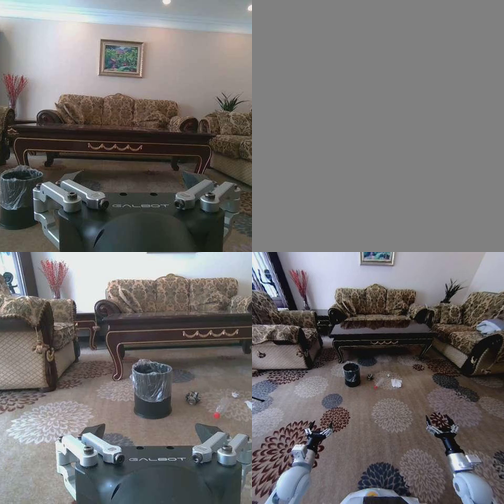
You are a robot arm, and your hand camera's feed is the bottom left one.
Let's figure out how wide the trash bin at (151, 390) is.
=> 0.21 m
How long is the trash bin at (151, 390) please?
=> 0.34 m
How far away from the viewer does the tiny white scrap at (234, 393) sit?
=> 1.38 m
